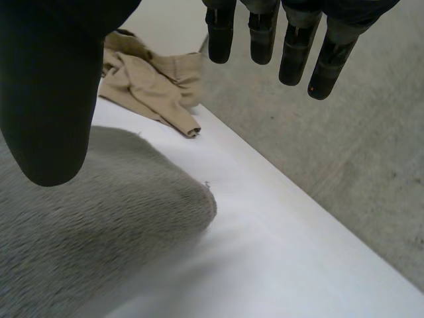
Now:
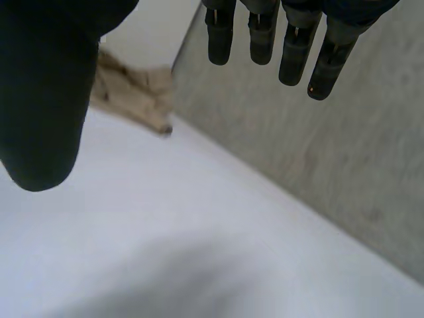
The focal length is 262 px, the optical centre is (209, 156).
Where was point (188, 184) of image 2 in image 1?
[219, 211]
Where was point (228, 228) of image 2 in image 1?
[265, 277]
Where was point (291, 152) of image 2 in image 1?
[328, 161]
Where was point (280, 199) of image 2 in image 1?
[313, 216]
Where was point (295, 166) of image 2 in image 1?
[330, 176]
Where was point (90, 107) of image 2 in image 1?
[112, 104]
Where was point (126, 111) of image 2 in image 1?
[150, 107]
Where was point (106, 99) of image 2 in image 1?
[128, 93]
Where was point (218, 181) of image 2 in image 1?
[250, 200]
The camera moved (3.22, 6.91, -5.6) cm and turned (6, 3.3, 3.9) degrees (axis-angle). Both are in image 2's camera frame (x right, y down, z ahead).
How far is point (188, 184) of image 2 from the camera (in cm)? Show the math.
Same point in image 1: (219, 211)
Lens distortion: small
Without the rotation = (219, 211) rotated by (-6, -3.3, -3.9) degrees = (209, 240)
Disparity in y = 240 - 184 = 56 px
Pixels from centre = 240 - 156 = 84 px
Depth = (focal length * move down - pixels from centre * move ahead) / disparity = (262 * 6.91 - 84 * (-5.6)) / 56 = (1810.42 - (-470.4)) / 56 = 2280.82 / 56 = 40.7 cm
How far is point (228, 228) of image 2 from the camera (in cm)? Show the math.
Same point in image 1: (265, 277)
Lens distortion: small
Without the rotation = (265, 277) rotated by (-6, -3.3, -3.9) degrees = (261, 307)
Disparity in y = 307 - 228 = 79 px
Pixels from centre = 307 - 156 = 151 px
Depth = (focal length * move down - pixels from centre * move ahead) / disparity = (262 * 6.91 - 151 * (-5.6)) / 79 = (1810.42 - (-845.6)) / 79 = 2656.02 / 79 = 33.6 cm
